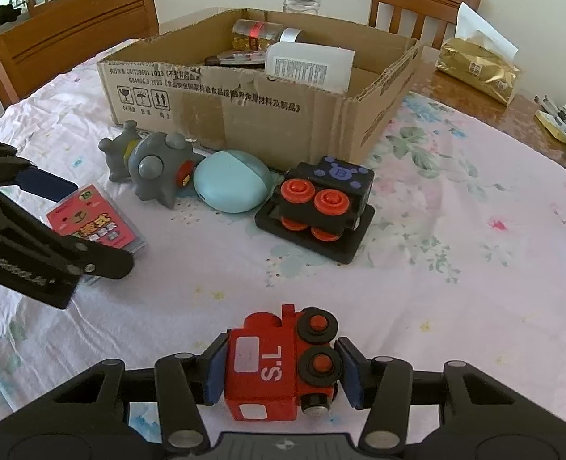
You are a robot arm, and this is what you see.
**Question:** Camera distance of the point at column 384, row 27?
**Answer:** around 105.9 centimetres

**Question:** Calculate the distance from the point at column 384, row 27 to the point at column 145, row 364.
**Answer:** around 132.3 centimetres

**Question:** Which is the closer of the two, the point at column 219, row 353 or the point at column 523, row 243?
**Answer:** the point at column 219, row 353

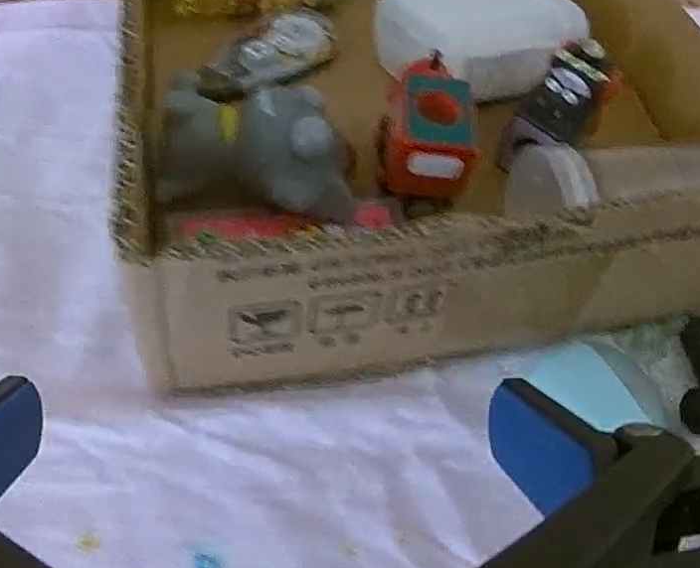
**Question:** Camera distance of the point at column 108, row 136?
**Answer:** around 31.5 centimetres

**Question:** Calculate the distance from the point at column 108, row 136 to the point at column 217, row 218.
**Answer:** around 9.0 centimetres

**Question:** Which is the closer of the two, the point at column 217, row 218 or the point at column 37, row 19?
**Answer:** the point at column 217, row 218

